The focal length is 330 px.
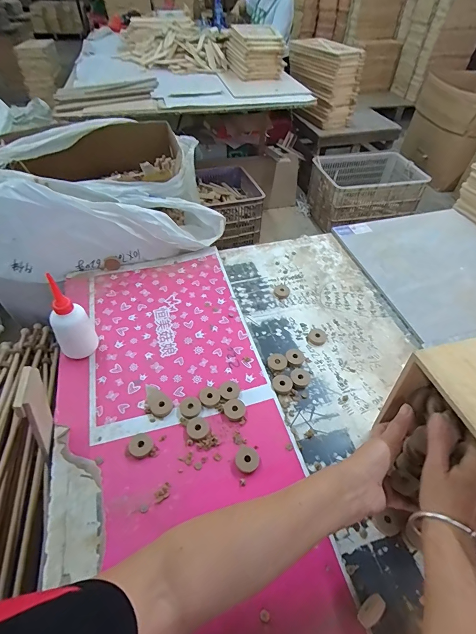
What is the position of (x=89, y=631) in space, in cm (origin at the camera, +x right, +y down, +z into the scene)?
(-10.8, 22.9, 23.9)

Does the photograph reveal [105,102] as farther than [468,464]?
Yes

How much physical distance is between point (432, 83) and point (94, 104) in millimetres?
2057

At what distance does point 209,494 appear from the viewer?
460mm

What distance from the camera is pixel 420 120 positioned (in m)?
2.231

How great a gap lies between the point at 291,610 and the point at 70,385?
0.452 metres

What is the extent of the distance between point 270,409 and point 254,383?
2.13 inches

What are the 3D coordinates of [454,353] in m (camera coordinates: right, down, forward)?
(0.256, 0.043, 0.388)

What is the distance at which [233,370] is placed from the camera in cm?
59.5

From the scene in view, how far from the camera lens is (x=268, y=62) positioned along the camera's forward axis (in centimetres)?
159.5

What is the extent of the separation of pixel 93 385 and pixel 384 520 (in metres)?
0.486

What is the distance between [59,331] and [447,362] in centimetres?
57.4

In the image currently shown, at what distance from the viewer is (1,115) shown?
1.372m

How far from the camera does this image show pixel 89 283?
72.3cm

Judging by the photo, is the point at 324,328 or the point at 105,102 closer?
the point at 324,328

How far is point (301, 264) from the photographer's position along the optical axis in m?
0.792

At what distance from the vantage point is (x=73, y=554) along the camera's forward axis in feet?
1.328

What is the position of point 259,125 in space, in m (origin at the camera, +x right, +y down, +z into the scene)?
(0.122, -1.094, 1.876)

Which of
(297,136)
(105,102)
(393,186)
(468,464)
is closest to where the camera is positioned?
(468,464)

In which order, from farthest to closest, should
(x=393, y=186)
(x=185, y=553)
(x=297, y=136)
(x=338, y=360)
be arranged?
(x=297, y=136)
(x=393, y=186)
(x=338, y=360)
(x=185, y=553)

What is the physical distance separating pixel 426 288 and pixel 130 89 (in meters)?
1.468

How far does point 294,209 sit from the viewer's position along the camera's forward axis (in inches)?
83.01

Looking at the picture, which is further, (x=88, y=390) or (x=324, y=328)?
(x=324, y=328)
